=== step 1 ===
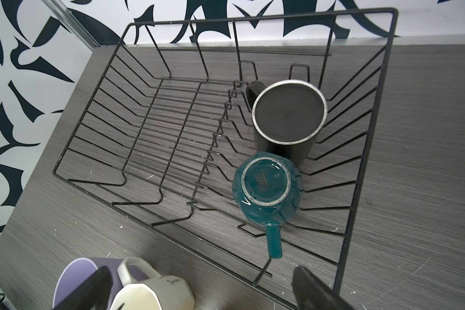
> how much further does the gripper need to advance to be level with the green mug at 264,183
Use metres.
0.098
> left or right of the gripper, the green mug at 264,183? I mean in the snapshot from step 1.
right
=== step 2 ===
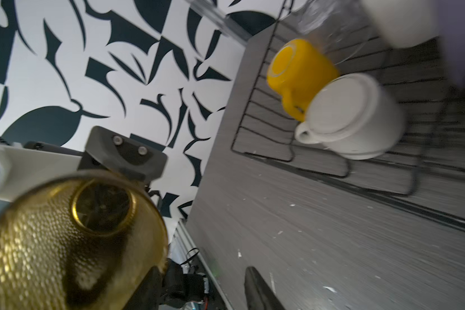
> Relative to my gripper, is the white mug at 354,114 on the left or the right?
right
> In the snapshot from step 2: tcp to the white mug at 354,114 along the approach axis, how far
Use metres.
0.150
